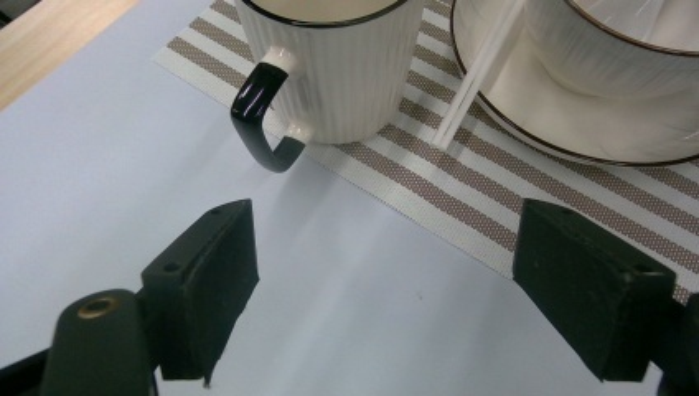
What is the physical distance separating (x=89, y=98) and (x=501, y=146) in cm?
27.4

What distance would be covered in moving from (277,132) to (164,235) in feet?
0.298

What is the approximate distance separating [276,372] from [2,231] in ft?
0.586

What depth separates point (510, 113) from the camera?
8.78 inches

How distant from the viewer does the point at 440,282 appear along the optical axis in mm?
195

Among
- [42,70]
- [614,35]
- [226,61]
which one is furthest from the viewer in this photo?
[42,70]

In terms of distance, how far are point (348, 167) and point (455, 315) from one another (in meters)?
0.104

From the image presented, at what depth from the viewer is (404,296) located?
193 mm

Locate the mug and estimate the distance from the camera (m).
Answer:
(335,75), 0.158 m

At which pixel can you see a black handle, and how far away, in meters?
[258, 116], 0.139 meters

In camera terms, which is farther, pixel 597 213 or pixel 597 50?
pixel 597 213

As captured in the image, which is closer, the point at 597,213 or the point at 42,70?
the point at 597,213

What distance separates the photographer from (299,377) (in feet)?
0.585

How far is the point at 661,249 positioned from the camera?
0.661ft

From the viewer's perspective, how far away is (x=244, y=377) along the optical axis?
0.178 metres

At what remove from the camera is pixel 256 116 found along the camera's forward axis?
5.46 inches

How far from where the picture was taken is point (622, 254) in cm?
6.8

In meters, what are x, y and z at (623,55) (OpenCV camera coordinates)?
(0.128, -0.067, 0.166)

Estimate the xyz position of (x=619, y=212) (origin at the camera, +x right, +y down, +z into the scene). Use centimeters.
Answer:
(15.9, 0.8, 21.0)
